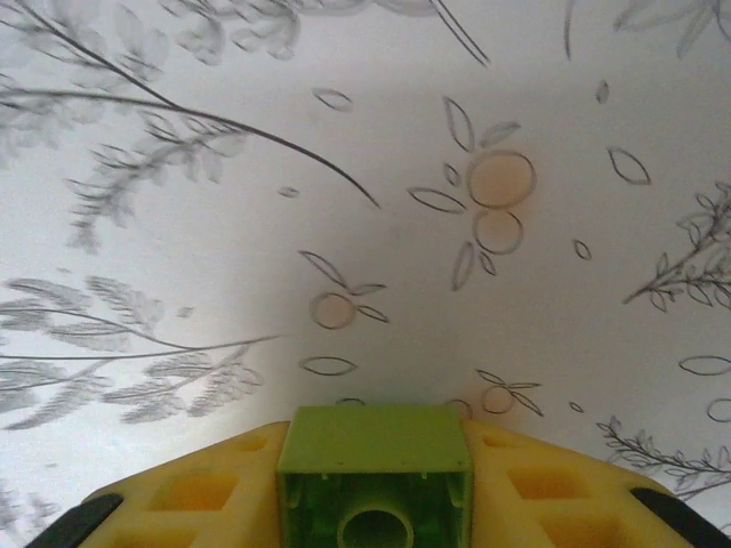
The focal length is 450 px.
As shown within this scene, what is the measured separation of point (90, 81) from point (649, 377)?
0.419 feet

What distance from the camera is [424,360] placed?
0.09m

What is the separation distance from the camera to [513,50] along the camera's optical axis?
0.08 metres

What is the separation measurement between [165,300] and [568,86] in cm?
9.1

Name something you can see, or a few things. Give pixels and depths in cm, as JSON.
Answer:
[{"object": "lime green brick", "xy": [375, 451], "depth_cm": 7.7}, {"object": "floral table", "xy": [344, 171], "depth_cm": 8.7}]

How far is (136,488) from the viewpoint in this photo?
6.5 cm

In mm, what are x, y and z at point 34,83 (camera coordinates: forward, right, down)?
(86, -65, -37)

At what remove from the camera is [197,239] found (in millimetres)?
91

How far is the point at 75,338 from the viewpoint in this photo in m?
0.10

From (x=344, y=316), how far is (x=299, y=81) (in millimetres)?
47

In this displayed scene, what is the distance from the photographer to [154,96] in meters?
0.09

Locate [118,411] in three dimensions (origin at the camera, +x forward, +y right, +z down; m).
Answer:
(0.100, -0.057, 0.031)

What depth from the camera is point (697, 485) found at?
0.320ft

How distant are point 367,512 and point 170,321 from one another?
55mm

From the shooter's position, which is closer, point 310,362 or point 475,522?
point 475,522

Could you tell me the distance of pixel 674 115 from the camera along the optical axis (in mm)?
82

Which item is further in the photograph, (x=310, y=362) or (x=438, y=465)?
(x=310, y=362)
